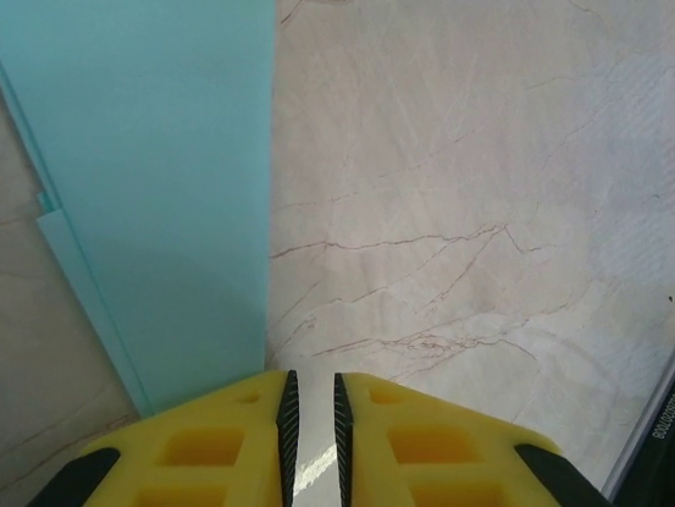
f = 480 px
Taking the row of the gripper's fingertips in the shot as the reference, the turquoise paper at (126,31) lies above it.
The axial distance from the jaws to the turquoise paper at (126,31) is 9 millimetres.
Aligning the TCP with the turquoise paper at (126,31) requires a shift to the left.
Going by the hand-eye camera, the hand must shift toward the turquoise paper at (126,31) up.
